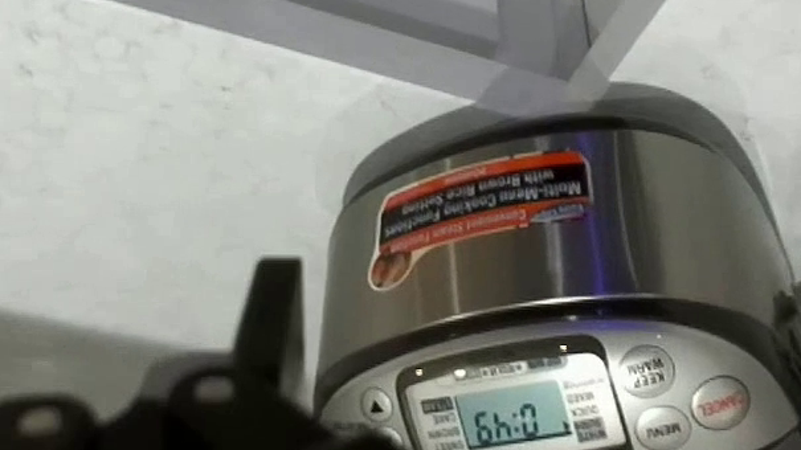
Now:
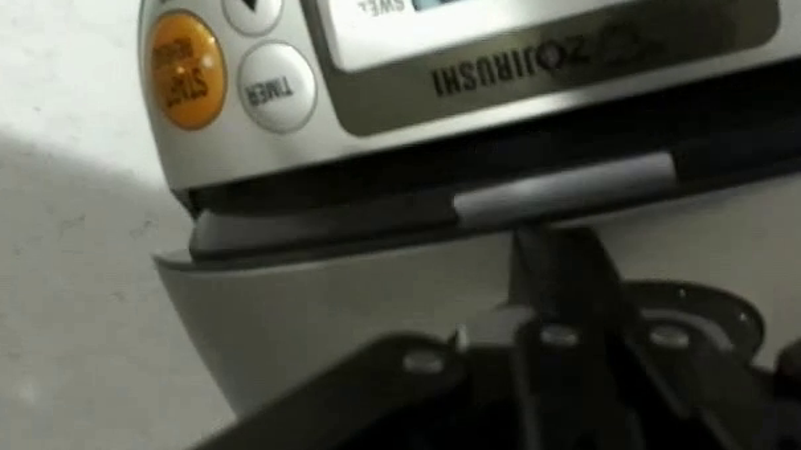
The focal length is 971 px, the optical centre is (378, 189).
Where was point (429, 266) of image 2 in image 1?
out of view
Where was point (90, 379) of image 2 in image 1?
out of view
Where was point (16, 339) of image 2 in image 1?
hidden
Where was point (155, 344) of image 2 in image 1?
hidden
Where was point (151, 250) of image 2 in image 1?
hidden
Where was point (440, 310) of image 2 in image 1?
out of view
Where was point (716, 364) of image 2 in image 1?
on the gripper
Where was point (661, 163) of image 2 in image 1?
out of view
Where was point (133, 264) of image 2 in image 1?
hidden
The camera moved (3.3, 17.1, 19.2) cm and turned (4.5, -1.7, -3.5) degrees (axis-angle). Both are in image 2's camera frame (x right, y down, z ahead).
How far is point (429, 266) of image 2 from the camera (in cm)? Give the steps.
Same point in image 1: out of view, so can't triangulate
Depth by eye ≈ 18.2 cm
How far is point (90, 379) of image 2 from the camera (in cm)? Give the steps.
Same point in image 1: out of view, so can't triangulate
Depth by eye ≈ 59.4 cm
